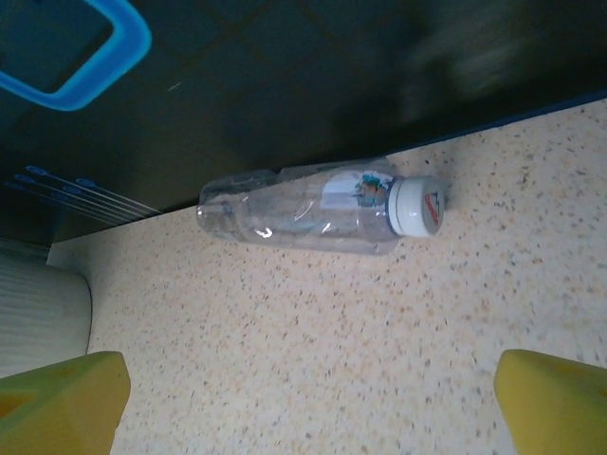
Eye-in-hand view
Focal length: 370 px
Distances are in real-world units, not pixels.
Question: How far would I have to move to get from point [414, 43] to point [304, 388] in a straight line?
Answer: 8.3 in

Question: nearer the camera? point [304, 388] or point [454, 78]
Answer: Point [454, 78]

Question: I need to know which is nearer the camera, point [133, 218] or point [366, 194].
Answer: Point [366, 194]

